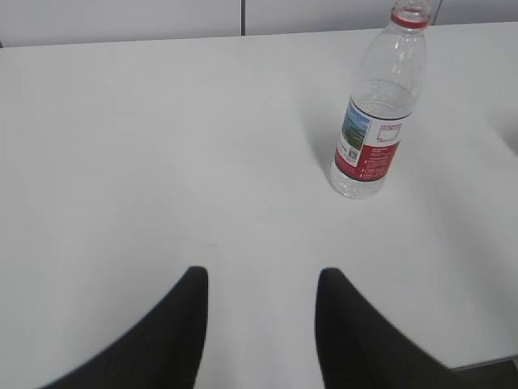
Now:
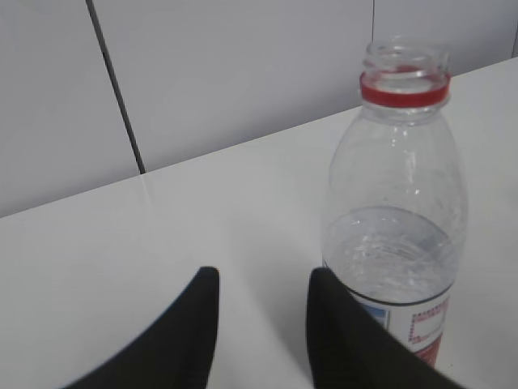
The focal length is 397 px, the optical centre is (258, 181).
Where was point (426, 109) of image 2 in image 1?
[417, 30]
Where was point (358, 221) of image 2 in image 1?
[371, 76]
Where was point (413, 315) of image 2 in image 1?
[381, 125]
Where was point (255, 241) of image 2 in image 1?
[312, 98]
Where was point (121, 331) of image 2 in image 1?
[226, 123]
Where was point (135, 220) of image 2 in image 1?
[237, 66]
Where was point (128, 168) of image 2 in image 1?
[234, 28]
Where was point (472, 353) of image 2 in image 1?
[416, 181]
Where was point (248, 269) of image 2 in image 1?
[304, 112]
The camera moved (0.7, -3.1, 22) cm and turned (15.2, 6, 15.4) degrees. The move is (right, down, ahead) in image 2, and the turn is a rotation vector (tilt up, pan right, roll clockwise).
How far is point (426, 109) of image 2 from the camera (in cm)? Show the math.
In image 1: (417, 30)
Lens distortion: small
Without the rotation = (417, 30) rotated by (-15.2, -6, -15.4) degrees = (334, 116)
Shift in x = 334 − 426 = -92 px
Pixels from centre = 334 − 258 = 76 px
Depth = (focal length × move right − pixels from centre × move ahead) / shift = (397 × 0.7 − 76 × 22) / (-92) = (277.9 − 1672) / (-92) = -1394.1 / (-92) = 15.2 cm
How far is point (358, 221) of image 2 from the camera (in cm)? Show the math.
In image 1: (371, 76)
Lens distortion: small
Without the rotation = (371, 76) rotated by (-15.2, -6, -15.4) degrees = (308, 165)
Shift in y = 165 − 221 = -56 px
Pixels from centre = 165 − 181 = -16 px
Depth = (focal length × move down − pixels from centre × move ahead) / shift = (397 × (-3.1) − (-16) × 22) / (-56) = (-1230.7 − (-352)) / (-56) = -878.7 / (-56) = 15.7 cm
